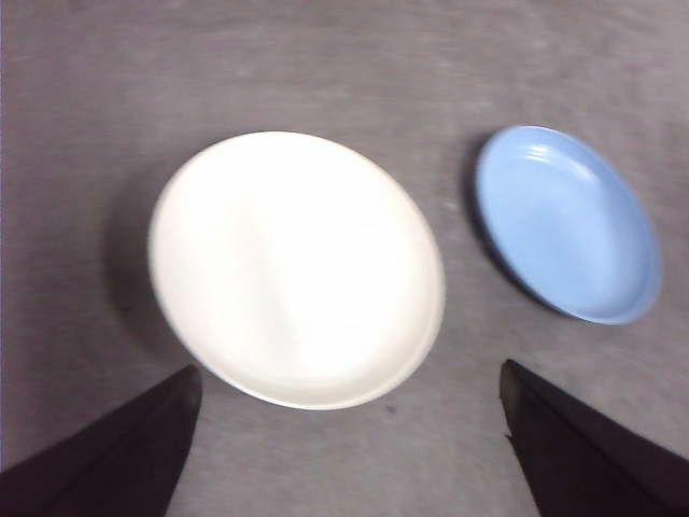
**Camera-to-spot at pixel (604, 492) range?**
~79 millimeters

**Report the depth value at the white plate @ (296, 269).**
~357 millimeters

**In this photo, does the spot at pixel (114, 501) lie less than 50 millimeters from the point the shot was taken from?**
No

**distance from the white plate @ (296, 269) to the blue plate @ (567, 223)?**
~284 millimeters

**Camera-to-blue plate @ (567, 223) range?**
~481 millimeters

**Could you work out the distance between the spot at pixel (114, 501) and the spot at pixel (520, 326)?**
~374 millimeters

